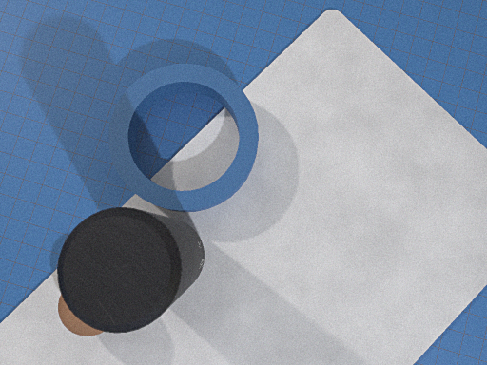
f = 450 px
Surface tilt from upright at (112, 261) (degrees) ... 90°
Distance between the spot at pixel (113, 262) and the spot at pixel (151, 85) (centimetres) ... 15.9 cm
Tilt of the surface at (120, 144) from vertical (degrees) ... 90°
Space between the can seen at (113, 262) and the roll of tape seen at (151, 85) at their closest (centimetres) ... 0.6 cm
